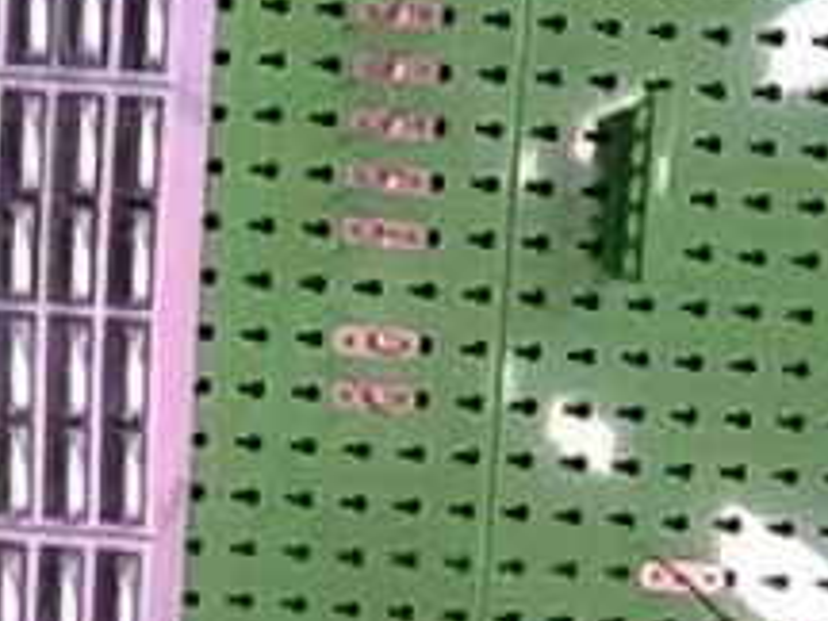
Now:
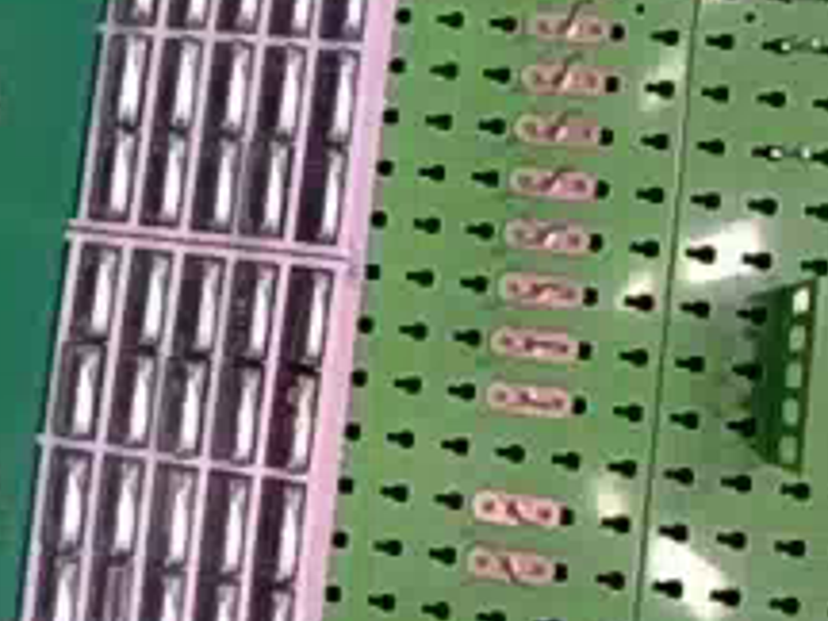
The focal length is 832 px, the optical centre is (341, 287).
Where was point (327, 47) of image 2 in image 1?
out of view
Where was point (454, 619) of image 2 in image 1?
[320, 453]
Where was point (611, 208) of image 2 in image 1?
[459, 36]
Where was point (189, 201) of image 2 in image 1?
[2, 31]
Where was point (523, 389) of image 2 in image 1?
[377, 222]
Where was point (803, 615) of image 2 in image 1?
[647, 420]
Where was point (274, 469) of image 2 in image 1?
[115, 309]
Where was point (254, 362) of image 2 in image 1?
[85, 199]
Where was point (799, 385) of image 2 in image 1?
[641, 199]
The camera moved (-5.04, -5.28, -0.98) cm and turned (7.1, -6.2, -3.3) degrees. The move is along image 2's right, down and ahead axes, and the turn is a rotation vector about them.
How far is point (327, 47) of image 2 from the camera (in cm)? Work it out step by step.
In image 1: out of view, so can't triangulate
Estimated depth ≈ 64.1 cm
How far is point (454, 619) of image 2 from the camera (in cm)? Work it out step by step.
In image 1: (320, 453)
Lens distortion: small
With the camera's turn undone = (320, 453) rotated by (-7.1, 6.2, 3.3) degrees = (398, 565)
Parallax in x = 398 - 454 = -56 px
Pixels from centre = 398 - 341 = 57 px
Depth = (focal length · move right - pixels from centre · move ahead) / parallax = (832 · (-5.04) - 57 · (-0.98)) / (-56) = (-4193.28 - (-55.86)) / (-56) = -4137.42 / (-56) = 73.9 cm
